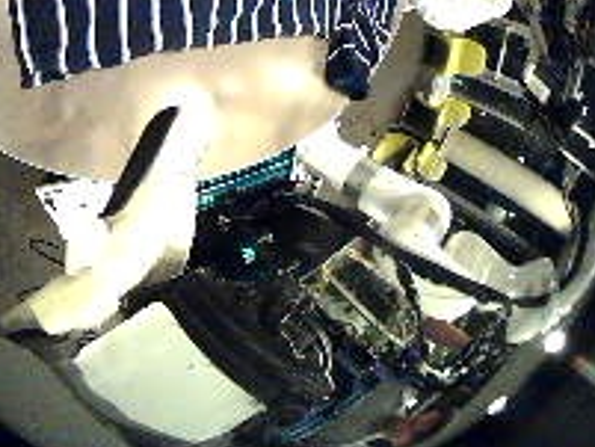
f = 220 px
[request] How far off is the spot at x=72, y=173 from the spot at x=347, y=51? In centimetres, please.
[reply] 37.7
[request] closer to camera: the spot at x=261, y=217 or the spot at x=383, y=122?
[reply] spot at x=261, y=217
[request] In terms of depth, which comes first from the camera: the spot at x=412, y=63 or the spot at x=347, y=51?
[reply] spot at x=347, y=51
